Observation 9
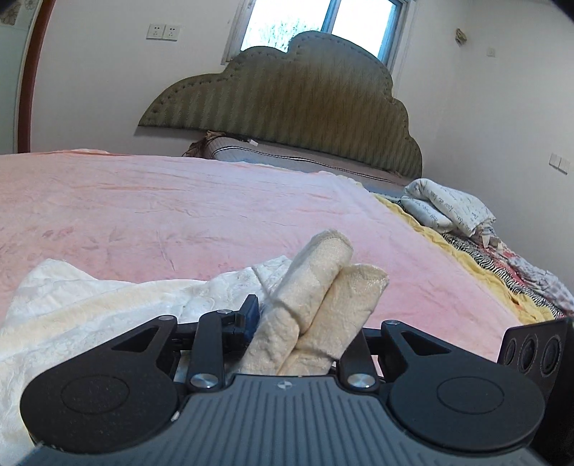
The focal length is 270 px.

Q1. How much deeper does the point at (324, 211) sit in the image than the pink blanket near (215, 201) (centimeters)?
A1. 10.5 cm

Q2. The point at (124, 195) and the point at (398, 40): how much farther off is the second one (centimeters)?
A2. 102.6 cm

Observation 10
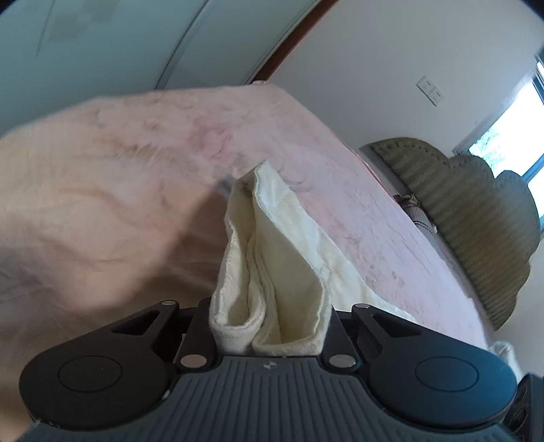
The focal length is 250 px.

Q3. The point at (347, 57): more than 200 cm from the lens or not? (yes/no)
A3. No

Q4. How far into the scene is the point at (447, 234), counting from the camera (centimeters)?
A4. 146.5 cm

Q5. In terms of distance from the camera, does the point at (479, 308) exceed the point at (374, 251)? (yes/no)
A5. Yes

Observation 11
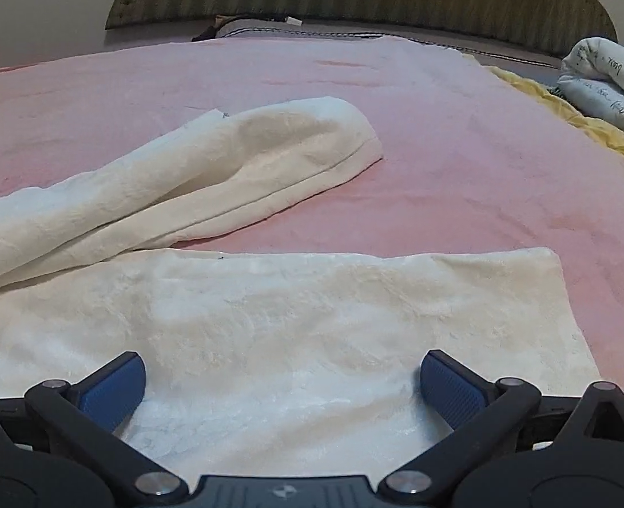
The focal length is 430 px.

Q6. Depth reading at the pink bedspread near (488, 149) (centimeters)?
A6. 33.0 cm

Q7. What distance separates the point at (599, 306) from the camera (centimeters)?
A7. 18.0 cm

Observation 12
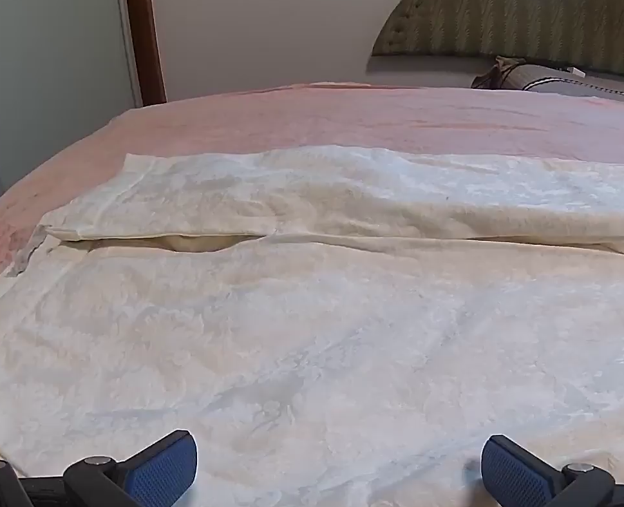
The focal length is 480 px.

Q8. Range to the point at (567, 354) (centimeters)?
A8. 20.0 cm

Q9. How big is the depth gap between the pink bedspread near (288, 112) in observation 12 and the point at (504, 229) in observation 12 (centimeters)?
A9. 35.4 cm

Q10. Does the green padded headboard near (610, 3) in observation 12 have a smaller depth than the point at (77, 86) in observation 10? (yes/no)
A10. No

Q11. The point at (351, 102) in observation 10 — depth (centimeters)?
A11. 135.8 cm

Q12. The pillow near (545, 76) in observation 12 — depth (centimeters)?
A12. 116.1 cm

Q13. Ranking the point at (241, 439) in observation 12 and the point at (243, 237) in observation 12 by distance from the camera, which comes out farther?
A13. The point at (243, 237) in observation 12

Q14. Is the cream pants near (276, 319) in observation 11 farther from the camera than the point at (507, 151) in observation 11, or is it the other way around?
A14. The point at (507, 151) in observation 11

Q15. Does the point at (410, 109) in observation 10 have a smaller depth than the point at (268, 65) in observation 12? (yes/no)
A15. Yes

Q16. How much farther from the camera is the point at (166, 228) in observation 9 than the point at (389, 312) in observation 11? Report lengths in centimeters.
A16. 21.1 cm

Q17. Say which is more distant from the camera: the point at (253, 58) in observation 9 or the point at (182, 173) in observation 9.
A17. The point at (253, 58) in observation 9

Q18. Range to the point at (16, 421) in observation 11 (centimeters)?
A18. 7.1 cm

